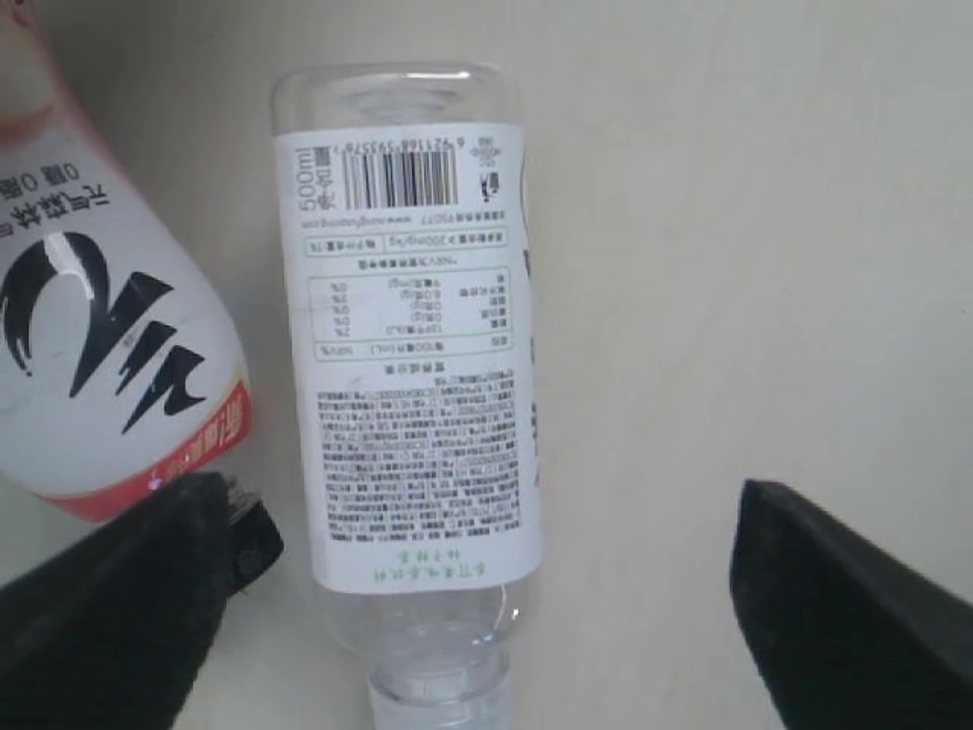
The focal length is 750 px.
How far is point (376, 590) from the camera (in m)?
0.180
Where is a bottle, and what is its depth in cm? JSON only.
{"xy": [411, 349], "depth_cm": 17.2}
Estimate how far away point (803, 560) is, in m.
0.098
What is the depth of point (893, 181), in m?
0.229
